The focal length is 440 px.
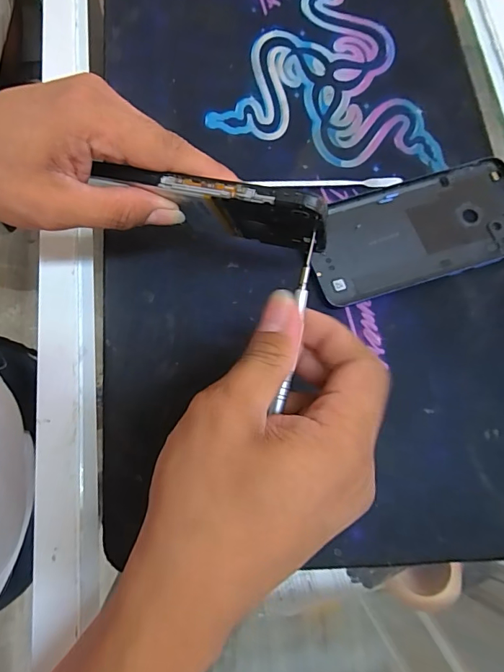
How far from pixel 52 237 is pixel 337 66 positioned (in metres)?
0.269

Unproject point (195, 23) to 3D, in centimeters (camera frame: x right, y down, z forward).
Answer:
(-5.1, -26.8, 35.0)

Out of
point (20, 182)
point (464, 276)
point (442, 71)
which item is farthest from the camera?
point (442, 71)

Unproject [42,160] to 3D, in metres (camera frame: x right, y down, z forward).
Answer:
(-0.099, -0.082, 0.184)

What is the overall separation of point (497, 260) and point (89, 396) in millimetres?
295

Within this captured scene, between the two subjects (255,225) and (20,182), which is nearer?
(20,182)

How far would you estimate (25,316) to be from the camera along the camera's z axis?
4.228ft

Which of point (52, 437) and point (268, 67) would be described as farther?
point (268, 67)

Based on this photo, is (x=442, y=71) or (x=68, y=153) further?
(x=442, y=71)

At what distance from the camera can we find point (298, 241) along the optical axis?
0.249 m

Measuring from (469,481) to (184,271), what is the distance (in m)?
0.221

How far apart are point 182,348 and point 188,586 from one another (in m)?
0.158

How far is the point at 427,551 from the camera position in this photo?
0.290 metres

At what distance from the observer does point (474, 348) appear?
1.066 feet

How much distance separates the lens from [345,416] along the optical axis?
7.22 inches

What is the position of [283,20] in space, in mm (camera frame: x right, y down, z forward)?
(24, -271, 364)

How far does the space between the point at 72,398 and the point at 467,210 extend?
309mm

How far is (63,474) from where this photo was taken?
0.885ft

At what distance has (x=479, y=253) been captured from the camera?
337mm

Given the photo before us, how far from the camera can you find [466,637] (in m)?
0.461

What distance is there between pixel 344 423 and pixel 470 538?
0.552ft

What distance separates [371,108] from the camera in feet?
1.157

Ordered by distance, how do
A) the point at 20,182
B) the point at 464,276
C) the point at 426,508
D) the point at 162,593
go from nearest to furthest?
the point at 162,593 → the point at 20,182 → the point at 426,508 → the point at 464,276
